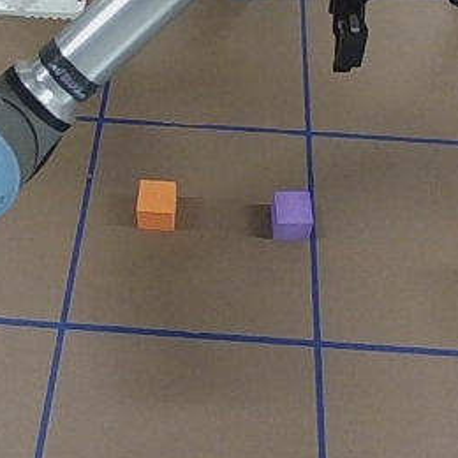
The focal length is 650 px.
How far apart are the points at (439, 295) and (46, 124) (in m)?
0.705
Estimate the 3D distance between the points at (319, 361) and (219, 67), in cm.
60.7
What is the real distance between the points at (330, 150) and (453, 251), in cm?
27.5
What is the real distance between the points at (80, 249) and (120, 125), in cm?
26.1
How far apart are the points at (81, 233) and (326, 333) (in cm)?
43.3
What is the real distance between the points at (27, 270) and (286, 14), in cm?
76.5
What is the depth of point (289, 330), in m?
1.016
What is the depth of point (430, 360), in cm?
98.8
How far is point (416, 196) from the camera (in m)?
1.156
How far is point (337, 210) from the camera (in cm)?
113.7
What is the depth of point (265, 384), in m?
0.967
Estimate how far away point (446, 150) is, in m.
1.212
